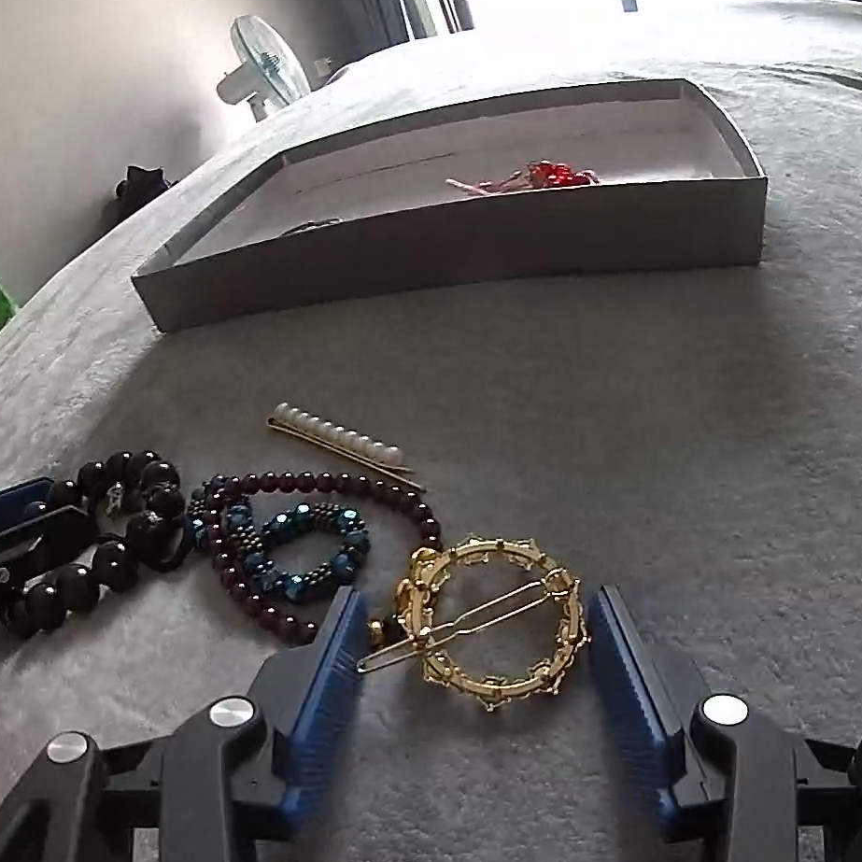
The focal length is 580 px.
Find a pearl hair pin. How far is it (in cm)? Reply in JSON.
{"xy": [327, 435], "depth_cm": 17.2}
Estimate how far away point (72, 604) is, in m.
0.136
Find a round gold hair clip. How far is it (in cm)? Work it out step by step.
Pixel: (431, 566)
Edges: (396, 591), (581, 646)
Size in the image = √((581 - 396)² + (646 - 591)²) = 193 px
True size ≈ 4.1 cm
Depth = focal length · true size / size in the image = 580 · 4.1 / 193 = 12.3 cm
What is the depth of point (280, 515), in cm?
15.0
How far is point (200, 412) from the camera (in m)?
0.207
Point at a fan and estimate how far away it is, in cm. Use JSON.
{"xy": [270, 72], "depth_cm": 143.0}
